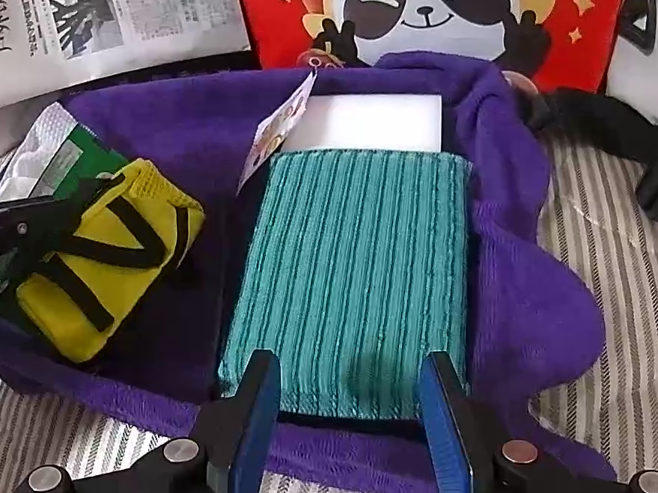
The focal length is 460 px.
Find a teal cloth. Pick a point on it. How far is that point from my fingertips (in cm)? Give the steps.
Where the fingertips would meet: pixel (353, 372), depth ≈ 12.9 cm
Teal cloth: pixel (355, 265), depth ≈ 16.8 cm
Forward = object depth − fingertip depth = 16.8 − 12.9 = 3.9 cm
Right of the fingertips ≈ 0.1 cm
Down from the fingertips ≈ -2.9 cm
Total distance = √(forward² + right² + down²) = √(3.9² + 0.1² + (-2.9)²) = 4.9 cm
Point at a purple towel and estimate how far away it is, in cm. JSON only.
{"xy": [534, 319], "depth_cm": 15.1}
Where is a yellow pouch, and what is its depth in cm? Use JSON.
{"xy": [143, 225], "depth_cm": 21.7}
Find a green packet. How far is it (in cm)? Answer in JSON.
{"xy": [80, 157], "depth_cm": 24.3}
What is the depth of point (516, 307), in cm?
15.6
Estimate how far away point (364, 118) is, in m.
0.233
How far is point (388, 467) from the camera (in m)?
0.135
